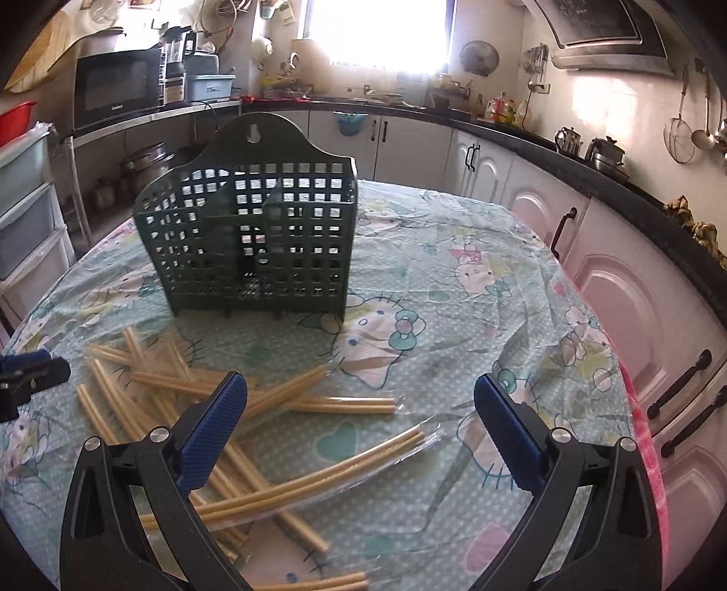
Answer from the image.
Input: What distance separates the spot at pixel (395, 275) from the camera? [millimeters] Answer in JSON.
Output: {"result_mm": 301}
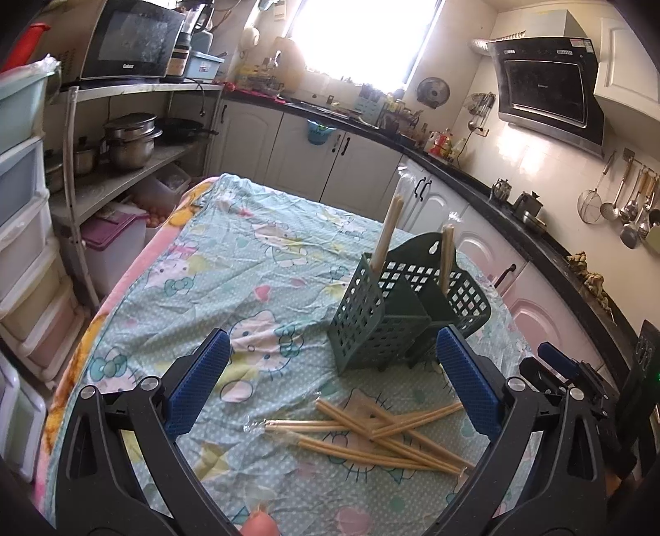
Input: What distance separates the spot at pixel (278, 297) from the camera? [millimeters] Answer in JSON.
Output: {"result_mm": 333}
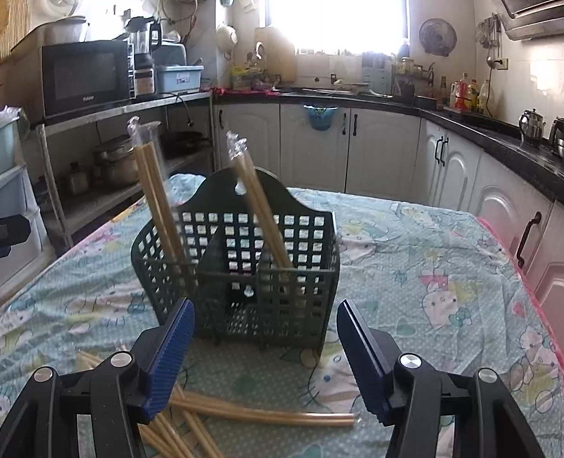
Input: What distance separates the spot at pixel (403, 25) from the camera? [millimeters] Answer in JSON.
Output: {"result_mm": 1595}
